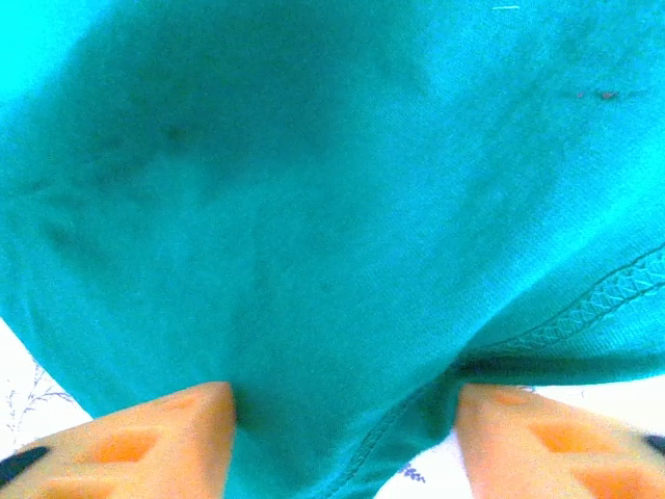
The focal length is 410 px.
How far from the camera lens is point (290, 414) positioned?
0.299 feet

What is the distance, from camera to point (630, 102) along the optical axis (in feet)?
0.226

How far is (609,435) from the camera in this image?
0.064 m

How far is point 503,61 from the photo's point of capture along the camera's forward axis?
0.077 m

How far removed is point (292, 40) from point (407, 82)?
2.9 cm

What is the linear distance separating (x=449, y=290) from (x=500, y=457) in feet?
0.100

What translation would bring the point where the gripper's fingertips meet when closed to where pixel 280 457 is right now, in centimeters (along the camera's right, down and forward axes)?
(-1.5, 1.5, 0.1)

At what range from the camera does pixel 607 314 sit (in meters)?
0.076

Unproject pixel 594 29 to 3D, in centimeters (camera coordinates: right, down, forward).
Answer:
(4.7, -4.0, 7.2)

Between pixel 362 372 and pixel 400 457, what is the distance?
1.33 inches

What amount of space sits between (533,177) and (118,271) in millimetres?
112

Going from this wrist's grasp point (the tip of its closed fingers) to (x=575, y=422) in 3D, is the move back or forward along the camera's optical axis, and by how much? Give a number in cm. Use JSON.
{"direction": "back", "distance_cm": 2.4}

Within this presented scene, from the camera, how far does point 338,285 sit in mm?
86

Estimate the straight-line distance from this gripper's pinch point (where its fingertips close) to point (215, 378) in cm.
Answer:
3.2

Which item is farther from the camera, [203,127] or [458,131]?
[203,127]

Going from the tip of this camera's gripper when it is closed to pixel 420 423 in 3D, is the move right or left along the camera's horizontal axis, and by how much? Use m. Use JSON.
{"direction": "right", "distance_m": 0.018}

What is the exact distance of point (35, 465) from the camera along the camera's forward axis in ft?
0.197

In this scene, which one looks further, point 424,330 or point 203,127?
point 203,127

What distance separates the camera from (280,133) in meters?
0.097

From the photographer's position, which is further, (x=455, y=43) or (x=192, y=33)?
(x=192, y=33)

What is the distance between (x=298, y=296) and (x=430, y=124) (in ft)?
0.150

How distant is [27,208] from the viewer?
0.137 meters

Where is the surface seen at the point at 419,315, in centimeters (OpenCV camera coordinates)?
(1.7, 1.3, 8.0)

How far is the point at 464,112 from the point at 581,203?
0.090 ft

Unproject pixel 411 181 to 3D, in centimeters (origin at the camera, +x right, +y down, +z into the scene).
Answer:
(1.5, -1.4, 8.3)
